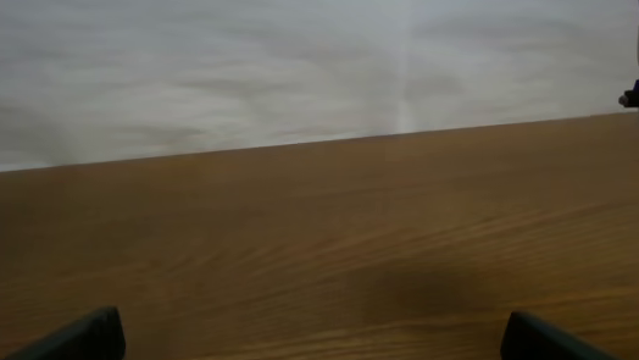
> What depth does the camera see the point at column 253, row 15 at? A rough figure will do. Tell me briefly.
It's 55 cm away.
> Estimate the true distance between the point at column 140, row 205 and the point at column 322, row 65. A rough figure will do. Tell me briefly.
It's about 33 cm.
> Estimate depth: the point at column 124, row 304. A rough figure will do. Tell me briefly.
Maybe 34 cm.
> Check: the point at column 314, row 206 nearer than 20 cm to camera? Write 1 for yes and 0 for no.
0
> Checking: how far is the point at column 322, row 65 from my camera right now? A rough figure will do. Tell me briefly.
Approximately 60 cm.
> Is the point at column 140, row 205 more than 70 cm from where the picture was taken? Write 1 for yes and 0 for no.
0
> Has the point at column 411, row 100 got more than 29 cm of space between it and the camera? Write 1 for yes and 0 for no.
1
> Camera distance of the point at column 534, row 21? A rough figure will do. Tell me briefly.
63 cm or so.
